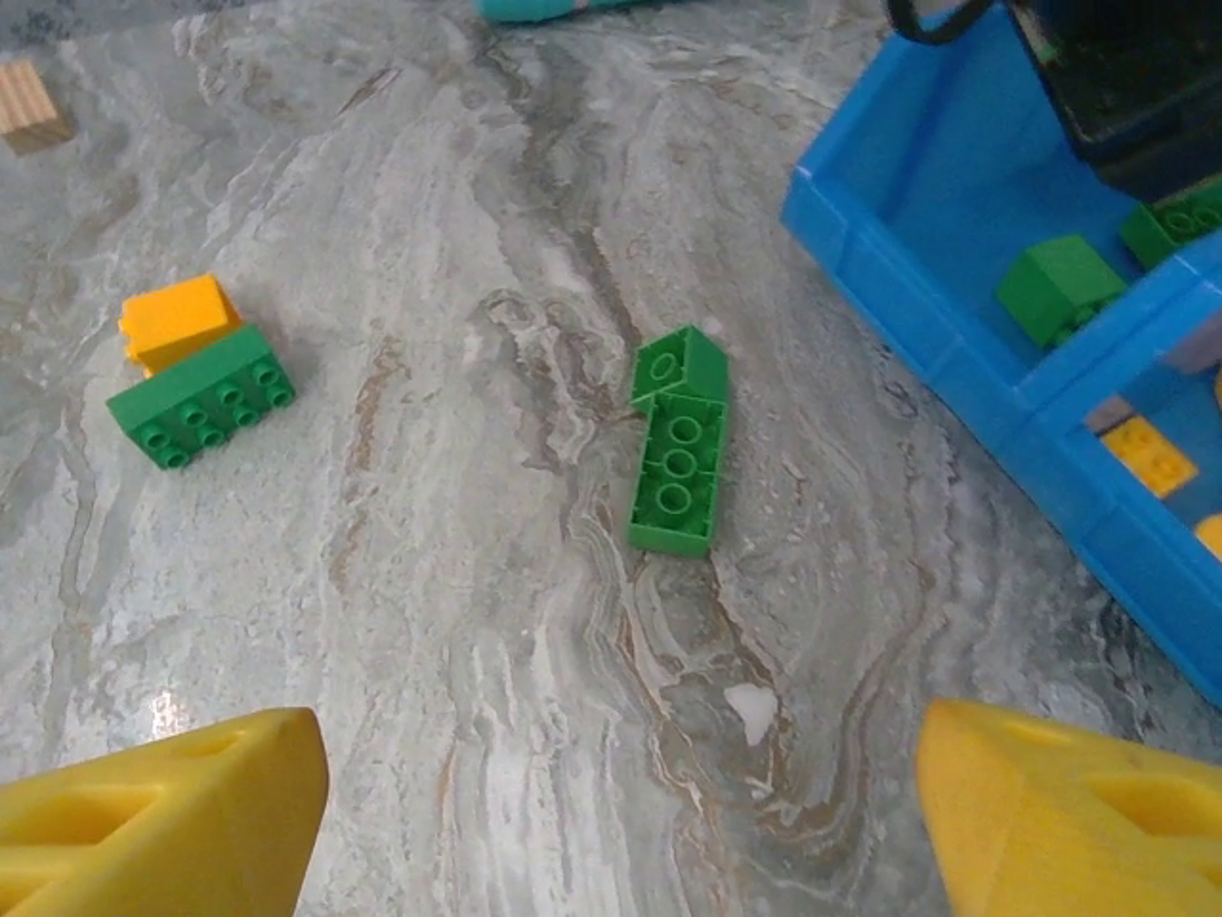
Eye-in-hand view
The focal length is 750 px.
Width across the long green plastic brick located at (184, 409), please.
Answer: 3.6 cm, roughly.
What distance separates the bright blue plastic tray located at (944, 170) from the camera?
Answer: It's 38.4 cm away.
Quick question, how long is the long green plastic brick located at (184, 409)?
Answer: Roughly 6.3 cm.
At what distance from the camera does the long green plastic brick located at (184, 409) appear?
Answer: Depth: 29.6 cm.
